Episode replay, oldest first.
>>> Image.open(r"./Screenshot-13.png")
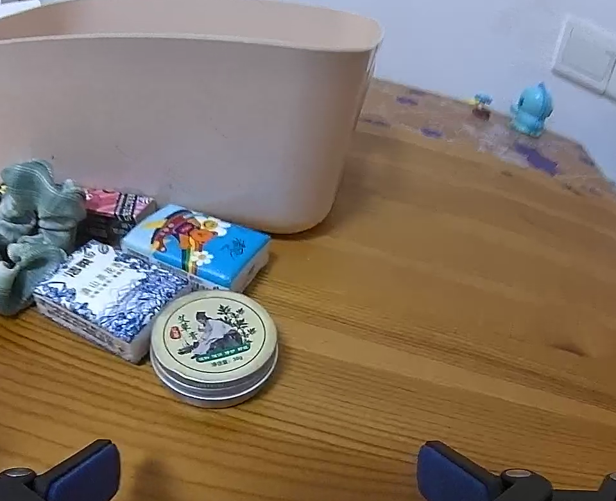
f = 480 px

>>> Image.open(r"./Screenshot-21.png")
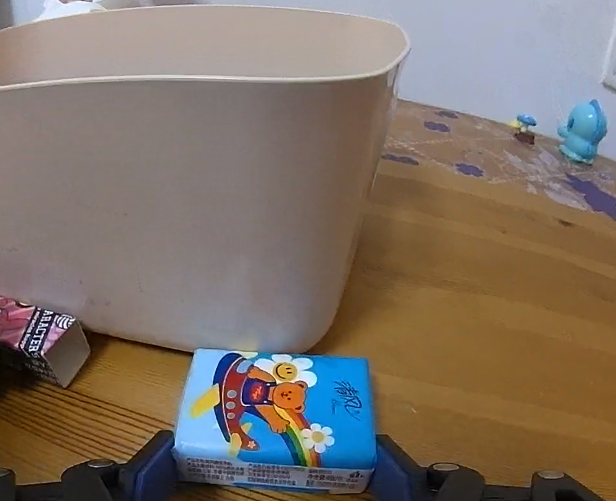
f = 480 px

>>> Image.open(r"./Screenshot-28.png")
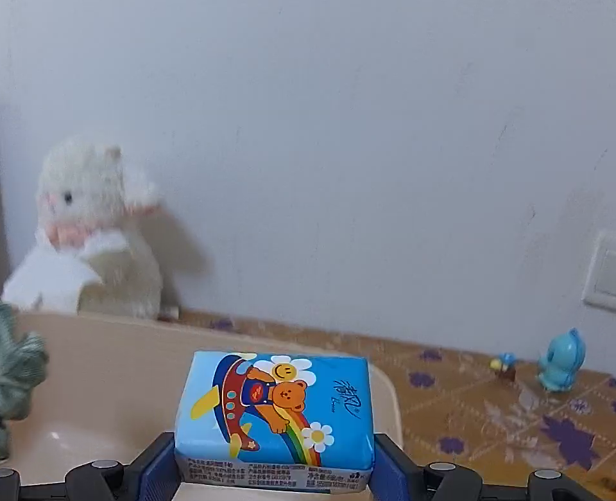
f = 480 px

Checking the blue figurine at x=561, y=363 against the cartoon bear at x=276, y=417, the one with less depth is the cartoon bear.
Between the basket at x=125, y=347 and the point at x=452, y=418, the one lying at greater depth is the point at x=452, y=418.
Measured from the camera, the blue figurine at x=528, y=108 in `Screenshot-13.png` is 564mm away.
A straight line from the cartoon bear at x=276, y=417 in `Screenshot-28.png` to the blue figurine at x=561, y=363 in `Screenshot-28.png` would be 452mm long.
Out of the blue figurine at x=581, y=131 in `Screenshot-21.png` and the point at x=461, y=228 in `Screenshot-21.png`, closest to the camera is the point at x=461, y=228 in `Screenshot-21.png`.
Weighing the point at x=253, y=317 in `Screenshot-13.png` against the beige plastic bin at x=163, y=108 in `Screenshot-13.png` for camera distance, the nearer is the point at x=253, y=317 in `Screenshot-13.png`.
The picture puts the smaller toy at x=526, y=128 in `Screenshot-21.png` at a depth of 483mm.
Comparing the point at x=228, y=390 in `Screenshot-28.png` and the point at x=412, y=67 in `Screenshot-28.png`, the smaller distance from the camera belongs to the point at x=228, y=390 in `Screenshot-28.png`.
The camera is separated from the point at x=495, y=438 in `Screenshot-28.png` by 400mm.
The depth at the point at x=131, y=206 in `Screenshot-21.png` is 140mm.
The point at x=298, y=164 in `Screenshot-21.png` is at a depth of 131mm.
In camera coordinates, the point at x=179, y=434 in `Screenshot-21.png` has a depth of 123mm.
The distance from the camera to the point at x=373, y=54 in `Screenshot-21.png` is 268mm.
